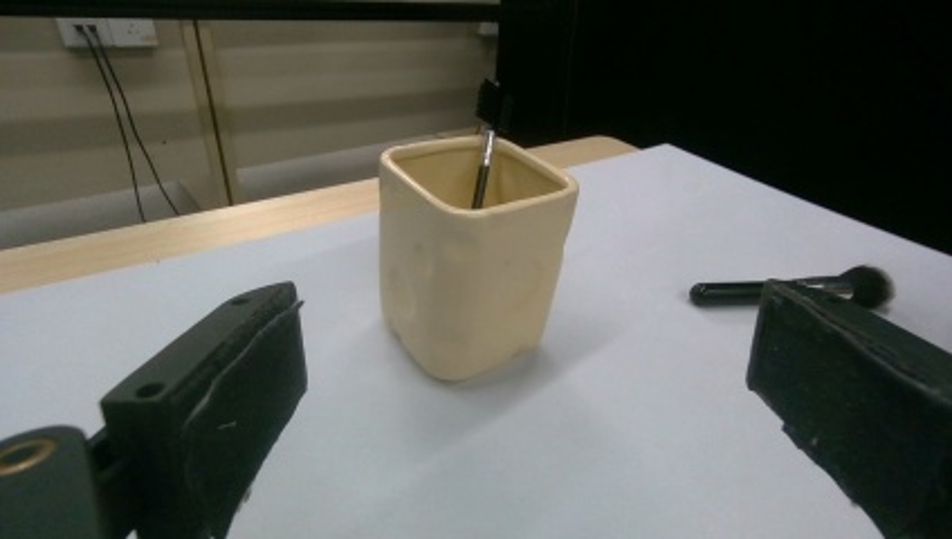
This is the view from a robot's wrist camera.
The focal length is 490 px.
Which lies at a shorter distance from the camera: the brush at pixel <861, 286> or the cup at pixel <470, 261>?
the cup
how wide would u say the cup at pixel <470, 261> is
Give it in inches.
about 3.8 inches
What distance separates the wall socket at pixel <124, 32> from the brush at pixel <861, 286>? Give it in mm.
about 1387 millimetres
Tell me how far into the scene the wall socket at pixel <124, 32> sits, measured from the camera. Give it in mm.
about 1068 millimetres
